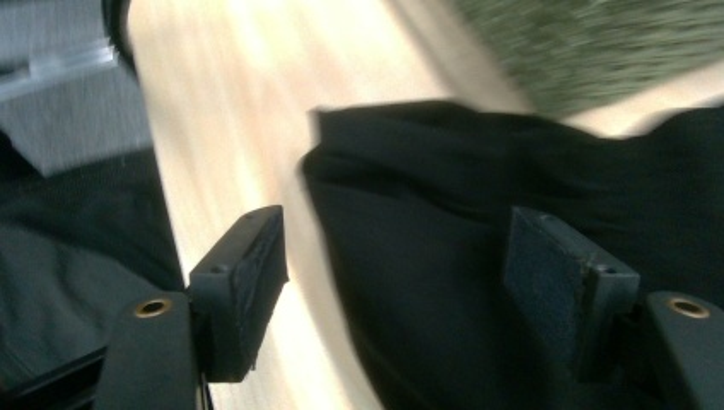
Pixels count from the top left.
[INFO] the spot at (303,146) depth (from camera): 20 cm
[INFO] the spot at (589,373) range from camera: 7 cm
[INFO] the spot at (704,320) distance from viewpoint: 6 cm
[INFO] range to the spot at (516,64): 20 cm
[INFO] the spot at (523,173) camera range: 18 cm
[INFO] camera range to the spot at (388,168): 19 cm
